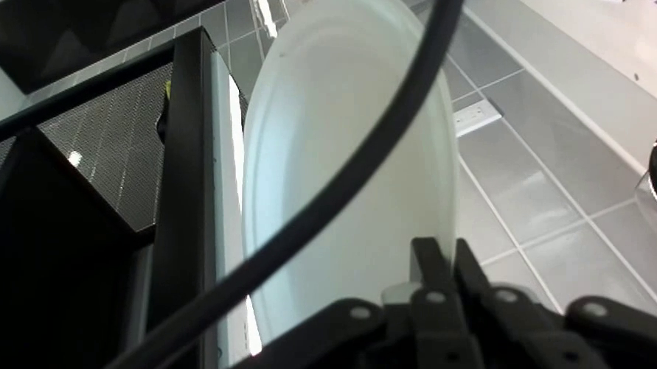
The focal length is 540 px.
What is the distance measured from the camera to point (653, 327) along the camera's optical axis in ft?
0.357

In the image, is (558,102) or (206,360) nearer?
(206,360)

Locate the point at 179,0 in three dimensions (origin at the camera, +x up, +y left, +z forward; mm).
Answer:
(736, 595, 2220)

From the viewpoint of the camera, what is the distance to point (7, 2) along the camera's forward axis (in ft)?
6.982

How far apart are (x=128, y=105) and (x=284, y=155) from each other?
0.793 meters

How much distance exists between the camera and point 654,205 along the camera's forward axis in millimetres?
699

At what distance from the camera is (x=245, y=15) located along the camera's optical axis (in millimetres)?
2054

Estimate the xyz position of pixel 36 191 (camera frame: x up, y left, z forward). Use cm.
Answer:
(-1.3, 47.0, 88.7)

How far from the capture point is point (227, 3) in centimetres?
222.4

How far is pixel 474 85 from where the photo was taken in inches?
40.97

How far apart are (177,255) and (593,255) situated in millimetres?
522

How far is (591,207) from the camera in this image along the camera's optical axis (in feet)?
2.434

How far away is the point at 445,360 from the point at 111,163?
3.370ft

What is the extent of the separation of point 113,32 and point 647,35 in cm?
201.4

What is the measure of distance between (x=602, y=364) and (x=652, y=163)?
0.536 meters

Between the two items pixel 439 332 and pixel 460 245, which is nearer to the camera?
pixel 439 332

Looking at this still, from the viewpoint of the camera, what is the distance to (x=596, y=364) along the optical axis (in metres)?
0.092

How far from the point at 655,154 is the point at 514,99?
1.433 feet

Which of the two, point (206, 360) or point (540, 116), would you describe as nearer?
point (206, 360)

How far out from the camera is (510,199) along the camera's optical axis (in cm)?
81.4

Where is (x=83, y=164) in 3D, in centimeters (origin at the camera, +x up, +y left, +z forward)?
(3.6, 45.4, 102.2)

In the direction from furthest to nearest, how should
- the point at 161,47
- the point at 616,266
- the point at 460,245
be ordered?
the point at 161,47
the point at 616,266
the point at 460,245

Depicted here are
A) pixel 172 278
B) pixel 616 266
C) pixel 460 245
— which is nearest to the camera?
pixel 460 245
